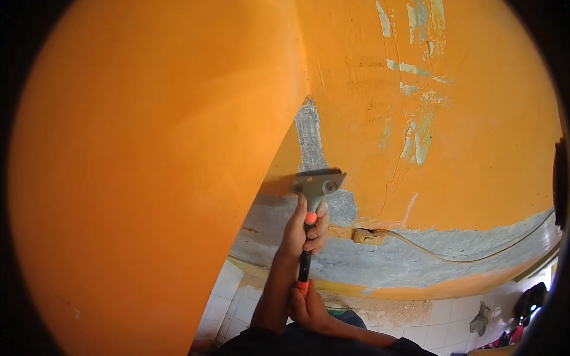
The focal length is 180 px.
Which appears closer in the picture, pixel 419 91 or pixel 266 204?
pixel 419 91

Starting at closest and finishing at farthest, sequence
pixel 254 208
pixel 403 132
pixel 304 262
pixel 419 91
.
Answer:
pixel 419 91 → pixel 403 132 → pixel 304 262 → pixel 254 208

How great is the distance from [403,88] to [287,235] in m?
0.27

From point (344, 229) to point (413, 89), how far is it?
370mm

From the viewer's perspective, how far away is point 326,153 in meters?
0.27

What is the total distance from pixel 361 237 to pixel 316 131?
1.055 feet

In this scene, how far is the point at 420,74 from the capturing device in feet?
0.43

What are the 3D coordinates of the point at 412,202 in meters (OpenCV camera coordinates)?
(0.242, 0.045, 0.285)

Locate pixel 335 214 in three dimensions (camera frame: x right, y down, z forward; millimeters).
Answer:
(112, 81, 395)

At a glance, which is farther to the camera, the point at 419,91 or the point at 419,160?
the point at 419,160

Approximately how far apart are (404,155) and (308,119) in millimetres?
147

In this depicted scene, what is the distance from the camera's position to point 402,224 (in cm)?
34.7

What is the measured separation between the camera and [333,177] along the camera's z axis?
0.925ft

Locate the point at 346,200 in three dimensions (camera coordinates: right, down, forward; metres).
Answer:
(0.121, 0.045, 0.345)

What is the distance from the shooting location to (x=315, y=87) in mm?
192

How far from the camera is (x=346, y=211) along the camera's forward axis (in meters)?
0.37

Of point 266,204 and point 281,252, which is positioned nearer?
point 281,252

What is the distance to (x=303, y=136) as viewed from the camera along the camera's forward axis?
26.0cm

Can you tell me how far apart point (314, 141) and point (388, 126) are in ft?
0.35

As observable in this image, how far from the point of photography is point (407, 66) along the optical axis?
13.2cm

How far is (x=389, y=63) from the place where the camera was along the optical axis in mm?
140

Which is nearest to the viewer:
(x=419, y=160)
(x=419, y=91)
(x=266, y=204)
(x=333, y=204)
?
(x=419, y=91)

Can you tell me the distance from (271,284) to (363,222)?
0.805 ft
